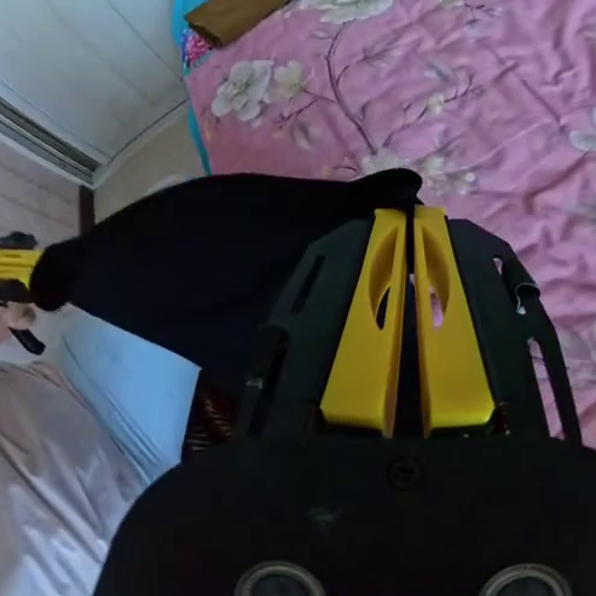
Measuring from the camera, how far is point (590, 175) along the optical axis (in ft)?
0.85

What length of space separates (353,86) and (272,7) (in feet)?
0.90

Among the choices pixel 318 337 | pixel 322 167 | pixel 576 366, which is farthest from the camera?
pixel 322 167

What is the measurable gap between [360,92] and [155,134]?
1467mm

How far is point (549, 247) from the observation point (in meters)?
0.28

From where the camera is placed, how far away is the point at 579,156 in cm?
26.4

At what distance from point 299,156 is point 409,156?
0.453 ft

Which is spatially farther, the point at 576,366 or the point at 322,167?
the point at 322,167

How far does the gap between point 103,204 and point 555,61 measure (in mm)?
1915

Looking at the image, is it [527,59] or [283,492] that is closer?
[283,492]

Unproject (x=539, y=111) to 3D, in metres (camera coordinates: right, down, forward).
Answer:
(0.275, -0.208, 0.282)

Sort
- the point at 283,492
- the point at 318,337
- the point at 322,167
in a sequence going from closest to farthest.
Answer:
the point at 283,492, the point at 318,337, the point at 322,167

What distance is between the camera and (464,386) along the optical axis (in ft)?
0.21

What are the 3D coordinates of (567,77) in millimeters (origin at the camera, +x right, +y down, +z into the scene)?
(325, -262, 265)

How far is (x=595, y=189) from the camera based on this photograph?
10.13 inches

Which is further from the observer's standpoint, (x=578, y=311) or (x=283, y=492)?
(x=578, y=311)

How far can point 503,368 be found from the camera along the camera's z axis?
63 millimetres

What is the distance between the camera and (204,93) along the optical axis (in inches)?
19.26

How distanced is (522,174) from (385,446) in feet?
1.18

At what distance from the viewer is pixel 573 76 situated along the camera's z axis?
261 millimetres

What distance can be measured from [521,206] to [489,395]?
0.32 metres

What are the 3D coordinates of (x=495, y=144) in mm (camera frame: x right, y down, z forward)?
(215, -165, 304)

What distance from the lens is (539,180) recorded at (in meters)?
0.28
